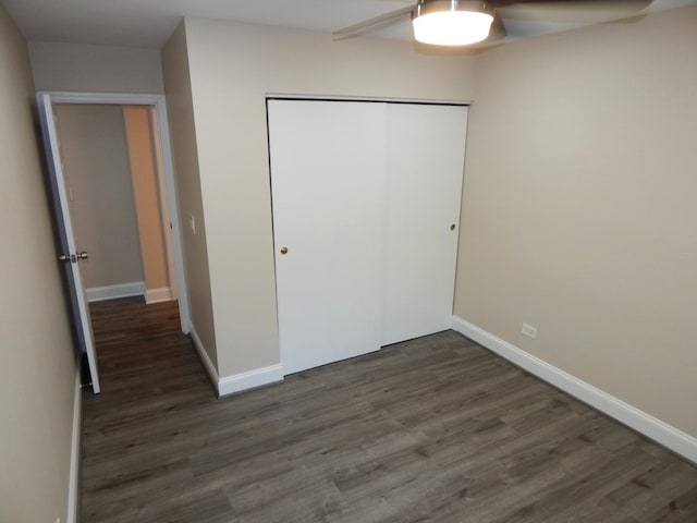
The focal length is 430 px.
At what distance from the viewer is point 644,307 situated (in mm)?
2410

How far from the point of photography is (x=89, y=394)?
2.90 metres

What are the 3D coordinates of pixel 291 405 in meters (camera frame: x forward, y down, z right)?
(2.78, 0.94, -0.37)

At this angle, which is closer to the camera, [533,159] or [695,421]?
[695,421]

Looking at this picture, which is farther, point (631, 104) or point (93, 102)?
point (93, 102)

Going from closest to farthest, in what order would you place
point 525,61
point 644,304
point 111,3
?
point 111,3, point 644,304, point 525,61

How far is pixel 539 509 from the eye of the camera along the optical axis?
201 centimetres

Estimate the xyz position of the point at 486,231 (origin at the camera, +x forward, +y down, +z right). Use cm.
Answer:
(340, -24, 110)

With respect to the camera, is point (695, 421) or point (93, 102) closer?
point (695, 421)

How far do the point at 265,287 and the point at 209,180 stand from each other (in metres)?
0.78

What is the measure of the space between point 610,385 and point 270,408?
215 cm

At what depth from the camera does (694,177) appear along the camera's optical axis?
2.13m

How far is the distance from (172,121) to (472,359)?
2.87 m

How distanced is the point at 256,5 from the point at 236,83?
471 millimetres

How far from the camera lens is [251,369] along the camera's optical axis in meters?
2.94

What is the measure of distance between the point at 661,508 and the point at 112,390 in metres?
3.27

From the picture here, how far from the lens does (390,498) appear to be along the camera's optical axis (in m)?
2.06

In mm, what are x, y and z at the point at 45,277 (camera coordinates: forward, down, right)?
(2186, 81, -1559)

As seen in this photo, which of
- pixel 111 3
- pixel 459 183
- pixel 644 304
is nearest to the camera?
pixel 111 3

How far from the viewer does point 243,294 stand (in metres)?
2.78

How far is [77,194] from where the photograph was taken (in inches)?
171

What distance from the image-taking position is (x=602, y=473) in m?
2.22

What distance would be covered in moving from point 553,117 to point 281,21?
1786 millimetres
